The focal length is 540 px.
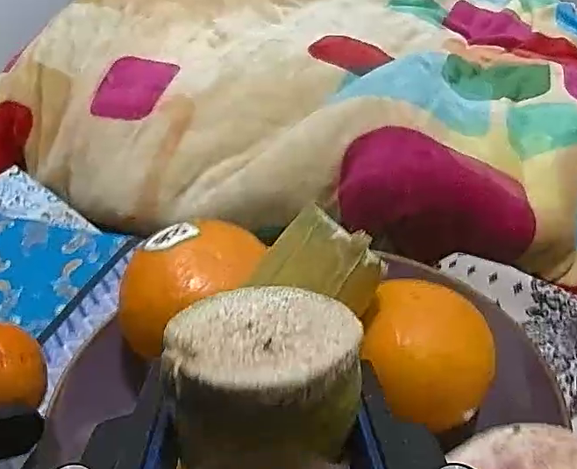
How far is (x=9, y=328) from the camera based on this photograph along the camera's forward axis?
15.4 cm

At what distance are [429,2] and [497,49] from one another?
13.9 cm

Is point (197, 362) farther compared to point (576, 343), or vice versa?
point (576, 343)

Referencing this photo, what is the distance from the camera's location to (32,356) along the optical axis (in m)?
0.151

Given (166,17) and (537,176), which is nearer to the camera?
(537,176)

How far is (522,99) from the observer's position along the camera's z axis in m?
0.498

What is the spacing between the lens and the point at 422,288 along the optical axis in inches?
7.50

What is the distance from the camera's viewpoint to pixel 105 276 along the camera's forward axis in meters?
0.280

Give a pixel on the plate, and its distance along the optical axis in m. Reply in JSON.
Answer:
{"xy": [522, 357], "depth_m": 0.199}

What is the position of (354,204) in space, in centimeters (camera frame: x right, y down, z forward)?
(4.9, -2.2, 40.0)

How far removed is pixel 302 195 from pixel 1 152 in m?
0.438

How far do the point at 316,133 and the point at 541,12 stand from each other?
624 millimetres

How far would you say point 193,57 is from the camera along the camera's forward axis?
55.7 cm

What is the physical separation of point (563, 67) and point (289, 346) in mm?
611

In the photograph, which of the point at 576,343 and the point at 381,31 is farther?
the point at 381,31

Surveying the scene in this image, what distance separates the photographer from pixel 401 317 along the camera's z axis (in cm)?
17.6

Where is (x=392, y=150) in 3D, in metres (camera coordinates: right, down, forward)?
(0.075, -0.060, 0.382)

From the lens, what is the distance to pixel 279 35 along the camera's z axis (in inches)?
23.19
